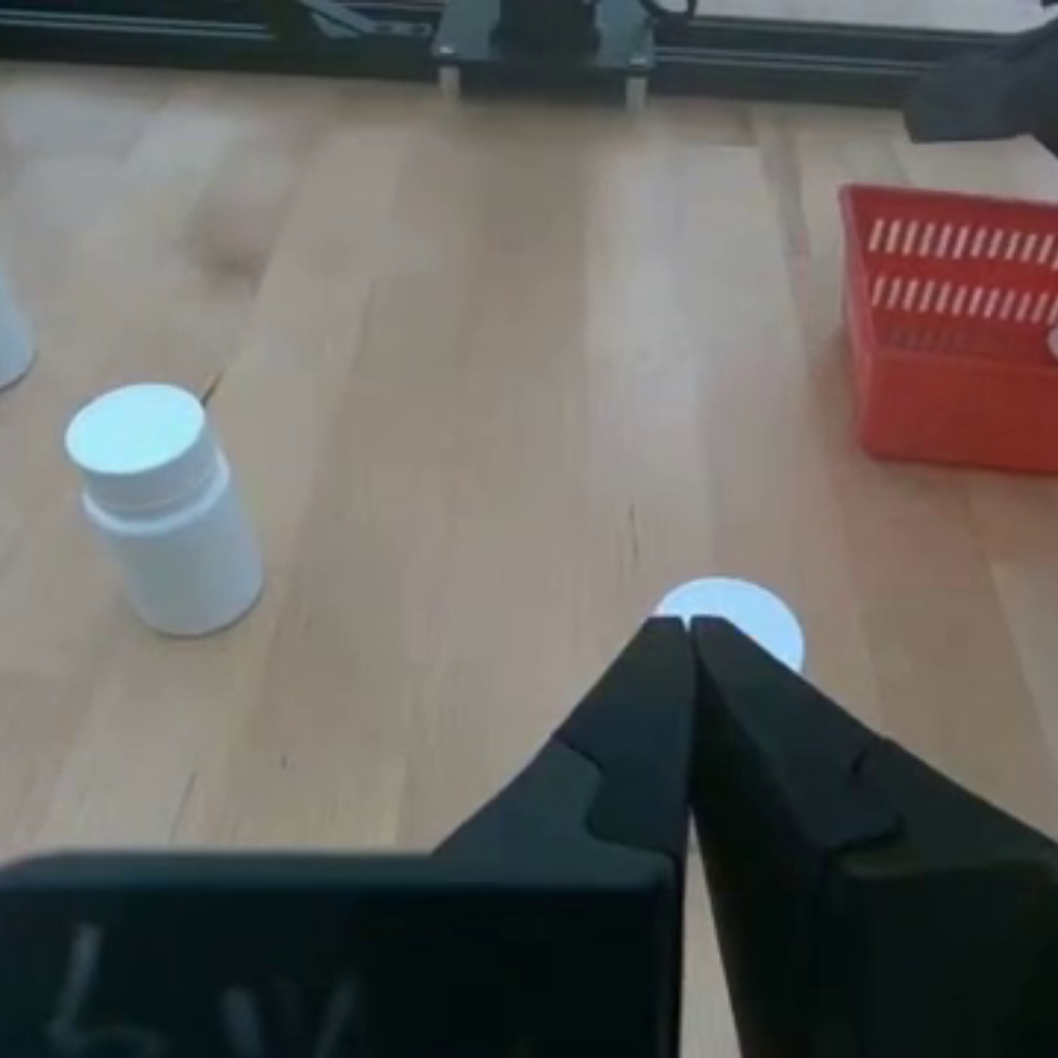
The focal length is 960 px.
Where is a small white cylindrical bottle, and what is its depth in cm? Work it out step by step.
Position in the image: (166, 512)
Edge pixels: (115, 393), (218, 627)
Apparent span = √((218 - 115)² + (627 - 393)²) = 256 px
Physical span ≈ 7.6 cm
Depth = focal length × physical span / apparent span = 960 × 7.6 / 256 = 28.5 cm
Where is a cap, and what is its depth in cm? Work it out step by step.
Position in the image: (139, 439)
Edge pixels: (82, 476), (205, 419)
Apparent span = √((205 - 82)² + (476 - 419)²) = 136 px
Physical span ≈ 3.4 cm
Depth = focal length × physical span / apparent span = 960 × 3.4 / 136 = 24.0 cm
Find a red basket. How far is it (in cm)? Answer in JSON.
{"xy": [968, 265], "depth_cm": 40.3}
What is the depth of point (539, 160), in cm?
51.8
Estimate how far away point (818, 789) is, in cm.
6.7
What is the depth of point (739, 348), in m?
0.413
